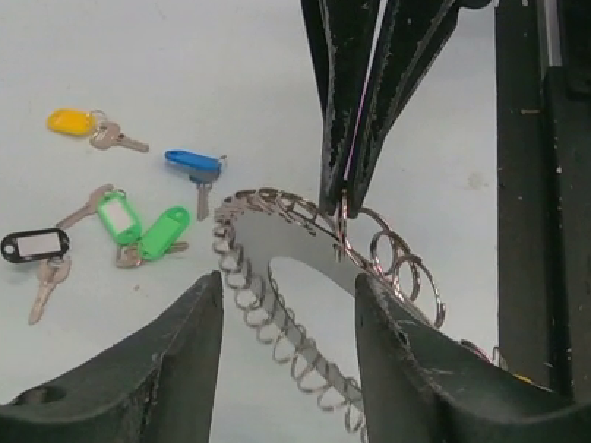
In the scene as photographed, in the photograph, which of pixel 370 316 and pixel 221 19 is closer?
pixel 370 316

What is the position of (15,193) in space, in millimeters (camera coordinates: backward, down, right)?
(-455, -22, -225)

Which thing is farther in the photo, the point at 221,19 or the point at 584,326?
the point at 221,19

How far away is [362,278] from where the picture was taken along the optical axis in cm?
14.3

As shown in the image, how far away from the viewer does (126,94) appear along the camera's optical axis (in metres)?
0.493

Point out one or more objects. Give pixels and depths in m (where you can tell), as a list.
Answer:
- large silver-grey metal keyring (296, 350)
- blue-headed key (193, 163): 0.435 m
- black-headed key (34, 246): 0.410 m
- yellow-headed key (72, 125): 0.475 m

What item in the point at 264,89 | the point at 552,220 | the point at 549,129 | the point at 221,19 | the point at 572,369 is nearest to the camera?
the point at 572,369

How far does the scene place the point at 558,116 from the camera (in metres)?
0.438

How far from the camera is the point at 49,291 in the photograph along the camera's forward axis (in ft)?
1.348

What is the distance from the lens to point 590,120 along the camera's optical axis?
433 millimetres

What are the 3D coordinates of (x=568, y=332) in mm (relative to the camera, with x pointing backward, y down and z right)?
(-362, 71, 173)

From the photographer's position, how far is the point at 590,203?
40.3cm

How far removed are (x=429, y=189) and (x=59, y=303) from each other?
28.1cm

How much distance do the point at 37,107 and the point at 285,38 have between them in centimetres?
22.6

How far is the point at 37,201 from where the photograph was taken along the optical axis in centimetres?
45.0

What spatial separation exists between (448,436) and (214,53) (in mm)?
483

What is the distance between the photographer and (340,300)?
1.271 ft

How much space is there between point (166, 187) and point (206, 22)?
0.582 feet
